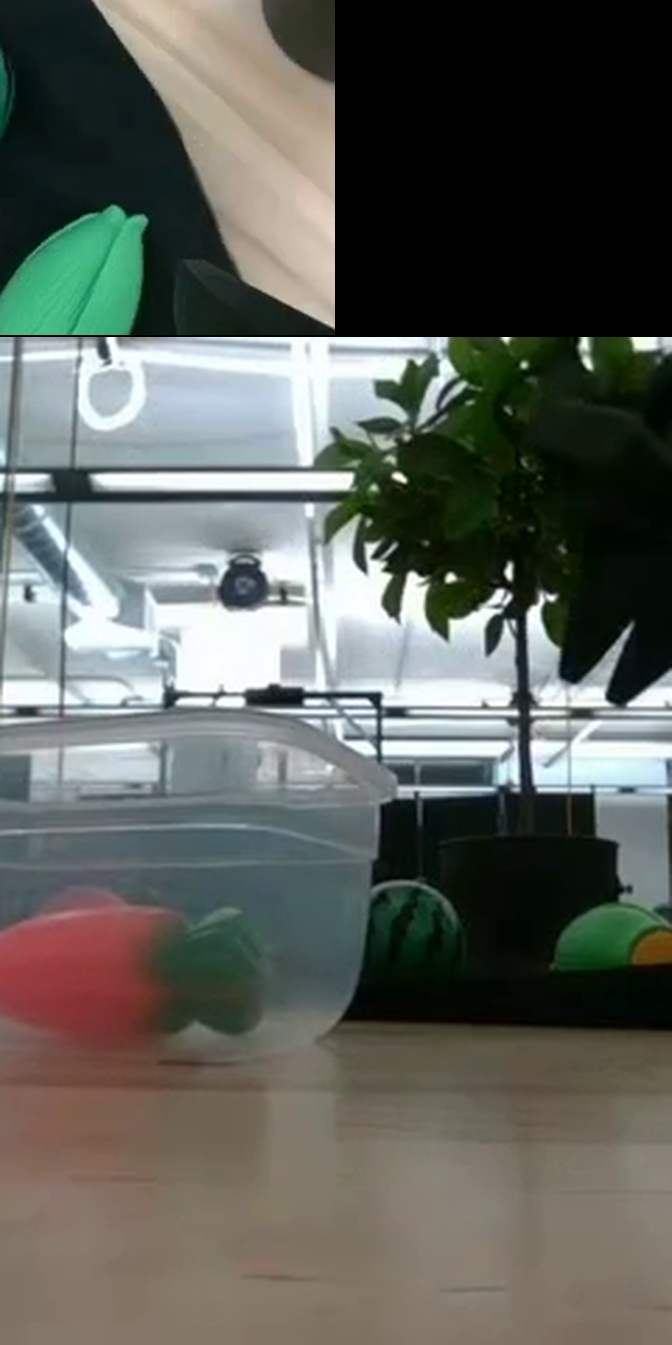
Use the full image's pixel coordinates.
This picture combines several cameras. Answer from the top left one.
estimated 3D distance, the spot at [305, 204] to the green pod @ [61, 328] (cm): 11.7
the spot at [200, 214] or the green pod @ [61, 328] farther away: spot at [200, 214]
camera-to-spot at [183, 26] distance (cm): 28.8
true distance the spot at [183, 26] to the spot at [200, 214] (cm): 8.4
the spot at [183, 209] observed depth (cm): 26.4
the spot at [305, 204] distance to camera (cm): 27.8
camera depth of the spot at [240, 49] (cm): 29.0
